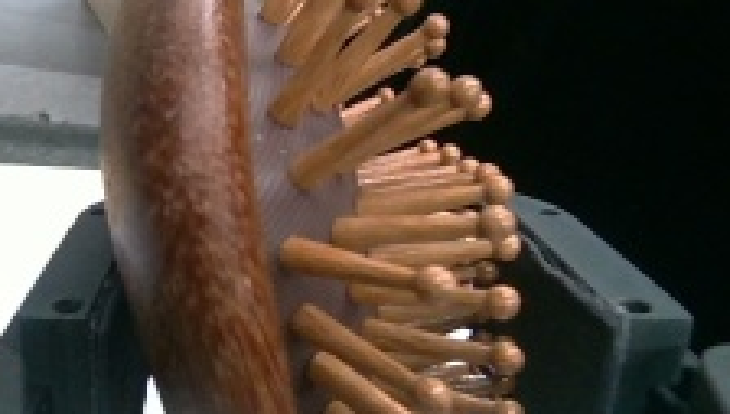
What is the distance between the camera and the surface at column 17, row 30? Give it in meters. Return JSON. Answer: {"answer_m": 1.58}
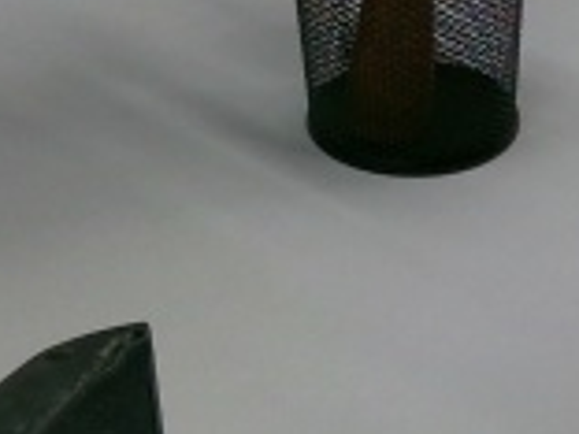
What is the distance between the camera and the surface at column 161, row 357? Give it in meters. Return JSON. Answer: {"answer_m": 0.23}
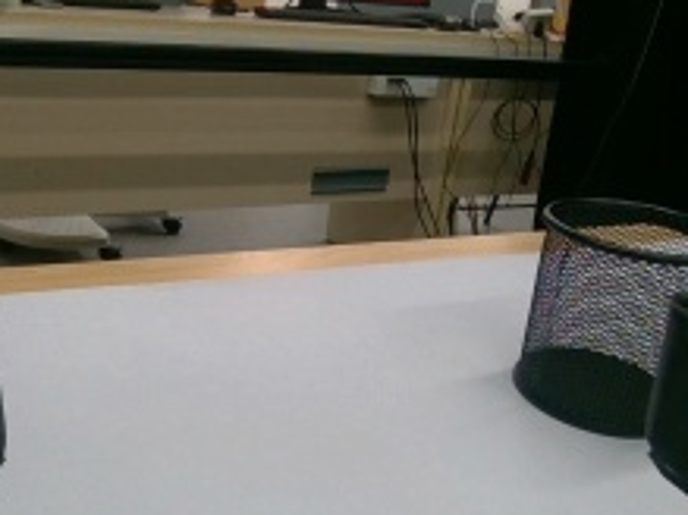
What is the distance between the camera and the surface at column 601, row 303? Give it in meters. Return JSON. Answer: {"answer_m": 0.34}
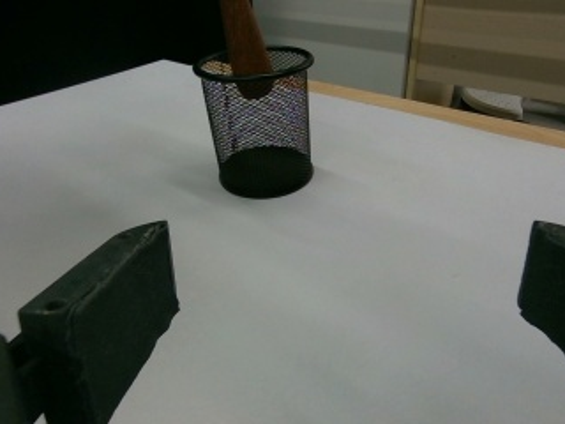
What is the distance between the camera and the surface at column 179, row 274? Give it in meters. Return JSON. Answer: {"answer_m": 0.25}
